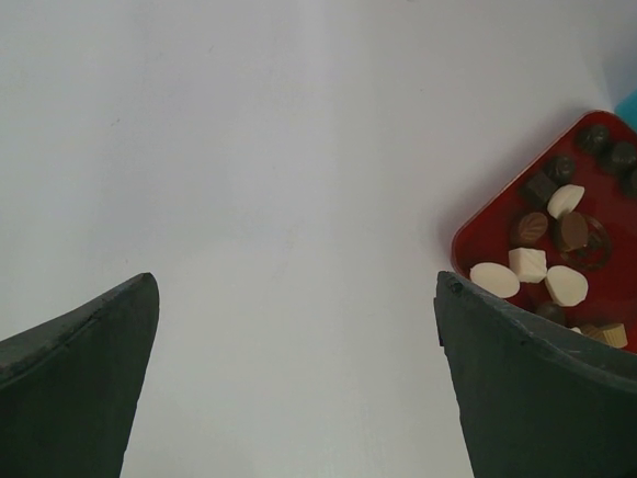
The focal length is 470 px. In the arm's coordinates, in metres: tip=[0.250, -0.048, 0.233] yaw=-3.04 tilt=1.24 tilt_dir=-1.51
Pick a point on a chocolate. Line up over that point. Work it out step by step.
Chocolate: at (532, 224)
Going straight down, the gripper lands at: (269, 352)
Offset right in the image ≈ 0.223 m
Offset up in the image ≈ 0.105 m
Image right, in the arm's axes = (cos(yaw), sin(yaw)) = (cos(-3.04), sin(-3.04)) = (-0.995, -0.101)
Image up, in the arm's axes = (-sin(yaw), cos(yaw)) = (0.101, -0.995)
Move = offset right × image right + offset up × image up = 0.223 × (-0.995, -0.101) + 0.105 × (0.101, -0.995) = (-0.211, -0.127) m
Target = tip + move = (0.250, -0.048) + (-0.211, -0.127) = (0.039, -0.175) m
Length of the move = √((-0.211)² + (-0.127)²) = 0.246 m
Lined up to begin with (within 0.02 m)? 0.246 ≥ 0.02, so no
